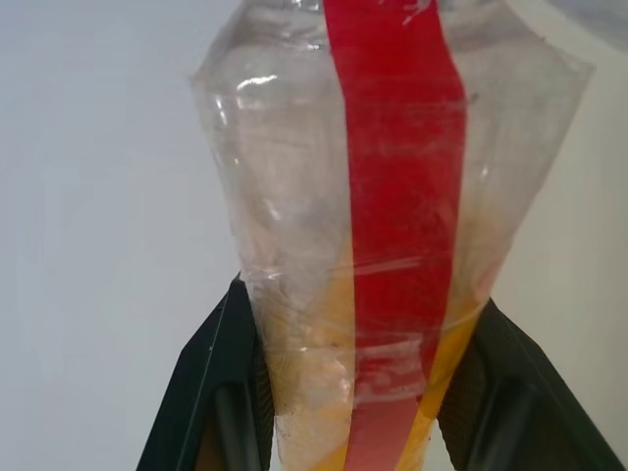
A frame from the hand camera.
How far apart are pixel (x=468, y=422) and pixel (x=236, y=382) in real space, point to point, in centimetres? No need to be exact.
4

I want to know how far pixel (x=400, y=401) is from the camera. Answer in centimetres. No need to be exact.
7

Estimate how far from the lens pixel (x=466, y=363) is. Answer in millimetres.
66

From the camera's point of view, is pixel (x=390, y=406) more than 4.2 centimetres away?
yes

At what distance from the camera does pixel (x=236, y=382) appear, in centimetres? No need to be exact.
6

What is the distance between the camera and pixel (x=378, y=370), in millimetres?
64

